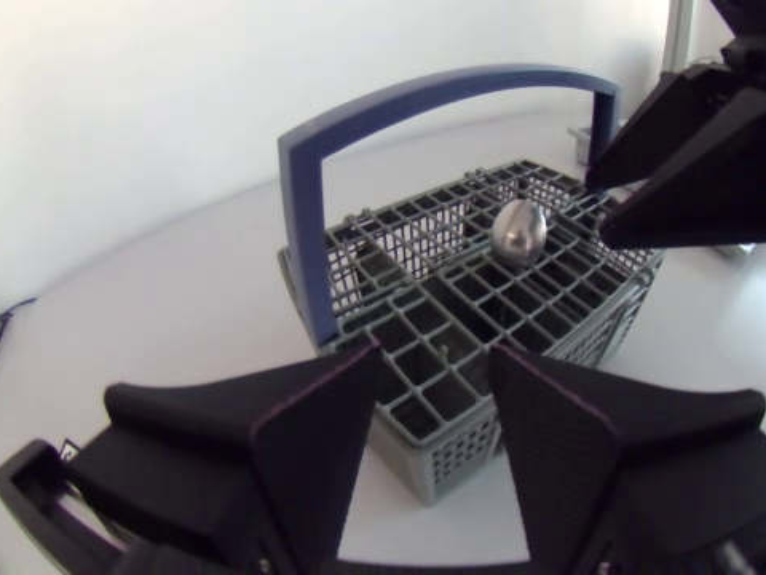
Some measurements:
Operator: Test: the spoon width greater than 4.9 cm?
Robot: no
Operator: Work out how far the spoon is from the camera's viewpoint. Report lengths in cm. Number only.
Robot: 18.1
